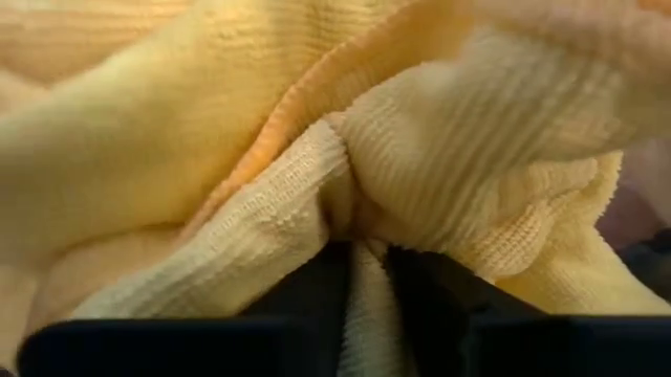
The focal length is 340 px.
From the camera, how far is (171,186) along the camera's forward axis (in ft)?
0.309

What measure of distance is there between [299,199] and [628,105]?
0.072 meters

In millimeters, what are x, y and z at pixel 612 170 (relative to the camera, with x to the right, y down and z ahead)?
(74, -5, 92)

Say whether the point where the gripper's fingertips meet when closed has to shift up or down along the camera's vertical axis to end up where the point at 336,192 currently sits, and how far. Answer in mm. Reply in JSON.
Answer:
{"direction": "up", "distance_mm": 18}

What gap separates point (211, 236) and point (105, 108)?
41 millimetres

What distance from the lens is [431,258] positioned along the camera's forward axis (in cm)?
8.4

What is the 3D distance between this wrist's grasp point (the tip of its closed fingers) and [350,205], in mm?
28

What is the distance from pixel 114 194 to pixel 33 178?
17 mm

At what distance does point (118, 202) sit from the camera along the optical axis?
9.2 centimetres

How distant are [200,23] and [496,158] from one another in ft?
0.251

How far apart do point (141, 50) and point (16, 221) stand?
2.18 inches

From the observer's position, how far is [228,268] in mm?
71

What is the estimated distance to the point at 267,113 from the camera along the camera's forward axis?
0.097 m

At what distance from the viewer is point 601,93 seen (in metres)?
0.069

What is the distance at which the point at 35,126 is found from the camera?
0.078 m

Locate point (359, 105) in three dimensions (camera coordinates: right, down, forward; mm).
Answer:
(4, -21, 86)

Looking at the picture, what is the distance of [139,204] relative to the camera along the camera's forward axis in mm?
94

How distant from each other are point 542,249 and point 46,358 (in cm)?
10.3

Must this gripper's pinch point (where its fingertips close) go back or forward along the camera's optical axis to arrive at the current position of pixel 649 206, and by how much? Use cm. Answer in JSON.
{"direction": "forward", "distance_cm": 3.4}

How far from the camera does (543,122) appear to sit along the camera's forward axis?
7.0 cm

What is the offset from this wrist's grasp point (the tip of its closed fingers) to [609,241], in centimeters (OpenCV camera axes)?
(10.8, 0.5, 4.0)

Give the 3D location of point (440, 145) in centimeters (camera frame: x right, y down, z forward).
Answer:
(2.2, -1.0, 7.6)

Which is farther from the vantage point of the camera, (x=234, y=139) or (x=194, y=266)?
(x=234, y=139)

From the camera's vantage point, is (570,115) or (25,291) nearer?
(570,115)

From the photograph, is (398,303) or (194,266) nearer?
(194,266)
